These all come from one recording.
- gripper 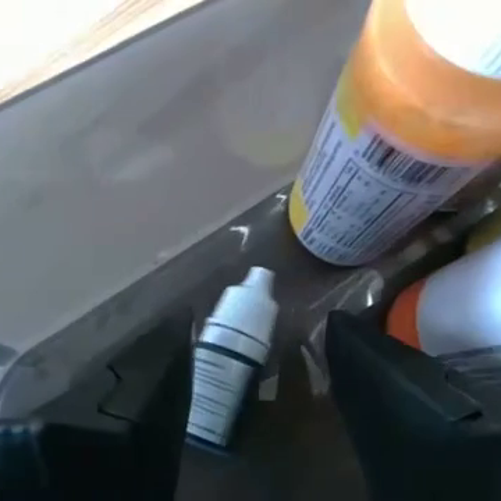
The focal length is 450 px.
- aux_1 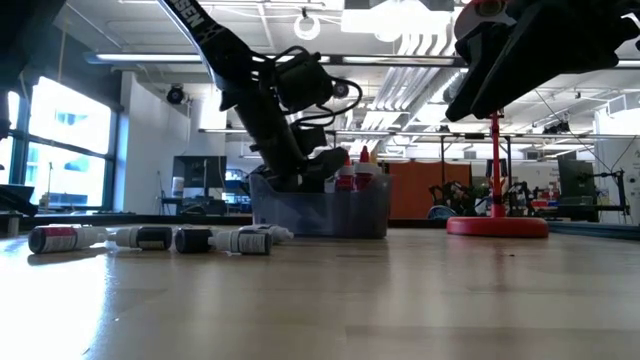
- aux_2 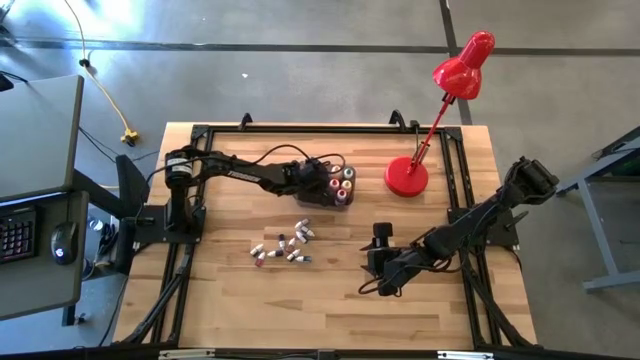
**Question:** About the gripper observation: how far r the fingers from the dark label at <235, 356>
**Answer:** 15 millimetres.

